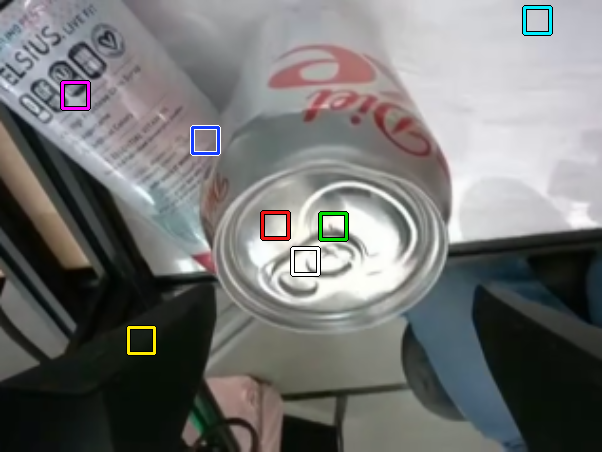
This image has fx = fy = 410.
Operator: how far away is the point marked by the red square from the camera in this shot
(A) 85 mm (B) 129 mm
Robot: A
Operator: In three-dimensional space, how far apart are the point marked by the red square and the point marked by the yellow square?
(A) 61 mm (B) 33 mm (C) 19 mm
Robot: B
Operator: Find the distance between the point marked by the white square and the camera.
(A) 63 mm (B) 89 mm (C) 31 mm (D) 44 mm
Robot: B
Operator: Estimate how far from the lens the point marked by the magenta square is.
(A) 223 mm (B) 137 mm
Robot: B
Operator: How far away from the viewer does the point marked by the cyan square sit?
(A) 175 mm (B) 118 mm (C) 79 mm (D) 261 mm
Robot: A
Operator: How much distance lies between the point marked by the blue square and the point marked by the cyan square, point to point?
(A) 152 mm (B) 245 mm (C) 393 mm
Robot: A
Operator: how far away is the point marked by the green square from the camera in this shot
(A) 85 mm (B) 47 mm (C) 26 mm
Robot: A
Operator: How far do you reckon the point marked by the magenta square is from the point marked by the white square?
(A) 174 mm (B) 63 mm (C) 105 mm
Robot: C
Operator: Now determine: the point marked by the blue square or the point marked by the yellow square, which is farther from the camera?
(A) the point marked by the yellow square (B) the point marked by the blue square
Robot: B
